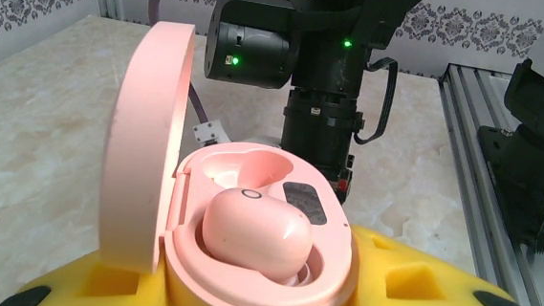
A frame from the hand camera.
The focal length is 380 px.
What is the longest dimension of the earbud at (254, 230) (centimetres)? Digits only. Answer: 2.2
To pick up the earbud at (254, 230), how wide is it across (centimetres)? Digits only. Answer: 1.4
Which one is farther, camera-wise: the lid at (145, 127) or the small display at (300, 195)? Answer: small display
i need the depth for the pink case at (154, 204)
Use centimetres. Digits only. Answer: 6.5
